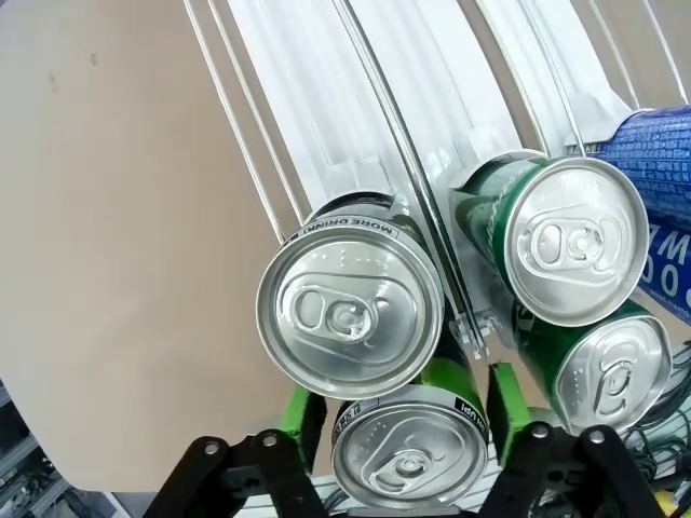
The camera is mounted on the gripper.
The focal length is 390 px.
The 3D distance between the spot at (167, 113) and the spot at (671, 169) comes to 29.7 cm.
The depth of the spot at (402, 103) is 22.2 cm.
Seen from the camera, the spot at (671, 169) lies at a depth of 10.8 cm.
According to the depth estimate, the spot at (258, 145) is 24.7 cm from the camera.
